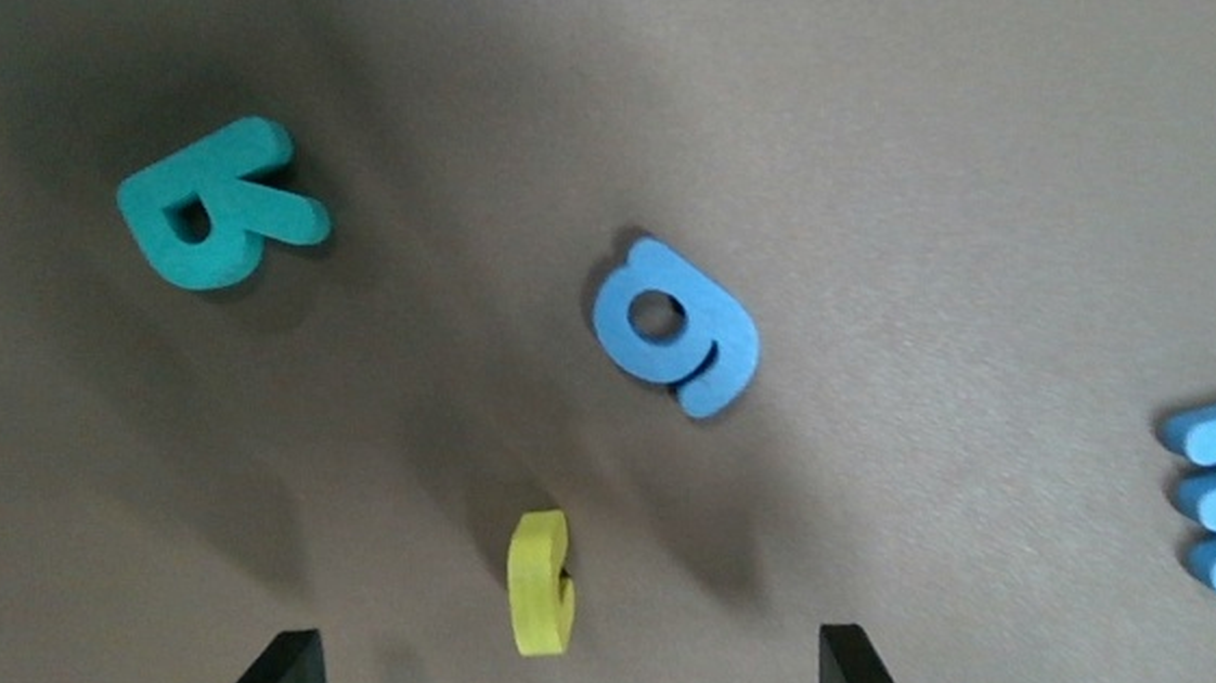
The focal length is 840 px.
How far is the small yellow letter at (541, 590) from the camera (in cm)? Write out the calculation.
Real span ≈ 2.7 cm
Edge pixels: (536, 511), (546, 656)
Span in the image = sqrt((546 - 536)^2 + (656 - 511)^2) = 145 px
Distance from the camera = focal length * real span / span in the image = 840 * 2.7 / 145 = 15.6 cm
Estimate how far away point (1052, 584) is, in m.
0.170
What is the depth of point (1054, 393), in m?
0.164
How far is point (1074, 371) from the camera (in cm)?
16.4
